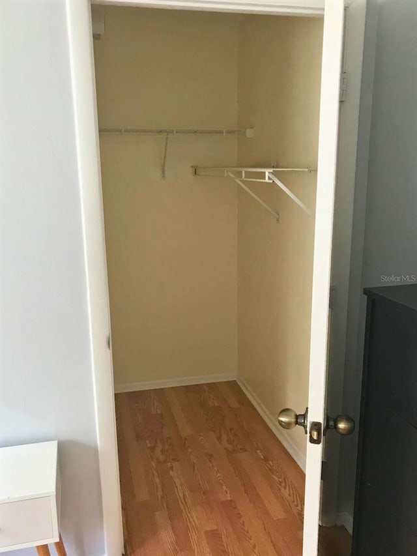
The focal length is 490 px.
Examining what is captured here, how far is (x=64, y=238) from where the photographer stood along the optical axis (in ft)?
5.57

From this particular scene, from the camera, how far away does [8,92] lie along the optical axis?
1557mm

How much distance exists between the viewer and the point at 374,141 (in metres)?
1.83

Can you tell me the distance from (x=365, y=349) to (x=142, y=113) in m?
2.23

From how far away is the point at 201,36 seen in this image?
10.3 ft

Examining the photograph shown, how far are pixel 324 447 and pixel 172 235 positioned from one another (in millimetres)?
1825

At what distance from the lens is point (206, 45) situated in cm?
315

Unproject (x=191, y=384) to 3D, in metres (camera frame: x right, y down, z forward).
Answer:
(-0.13, 0.78, 3.57)

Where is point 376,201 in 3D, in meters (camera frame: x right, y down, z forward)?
(0.64, -0.29, 1.86)

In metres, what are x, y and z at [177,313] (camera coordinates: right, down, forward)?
(-0.22, 0.25, 3.46)

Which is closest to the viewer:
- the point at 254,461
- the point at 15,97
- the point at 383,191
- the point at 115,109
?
the point at 15,97

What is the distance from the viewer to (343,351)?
1969mm

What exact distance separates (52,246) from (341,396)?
128cm

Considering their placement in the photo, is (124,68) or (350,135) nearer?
(350,135)

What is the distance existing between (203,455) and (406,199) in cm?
172

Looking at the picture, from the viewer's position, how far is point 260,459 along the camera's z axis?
104 inches

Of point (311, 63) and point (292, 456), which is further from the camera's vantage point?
point (292, 456)

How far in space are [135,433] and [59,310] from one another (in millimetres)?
1423

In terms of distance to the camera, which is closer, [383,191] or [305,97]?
[383,191]

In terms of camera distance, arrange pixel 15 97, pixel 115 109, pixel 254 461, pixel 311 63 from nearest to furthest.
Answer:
pixel 15 97 → pixel 311 63 → pixel 254 461 → pixel 115 109

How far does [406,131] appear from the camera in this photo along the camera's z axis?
1.74 m

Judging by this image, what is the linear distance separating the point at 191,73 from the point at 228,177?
700 mm

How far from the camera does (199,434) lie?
9.48 ft
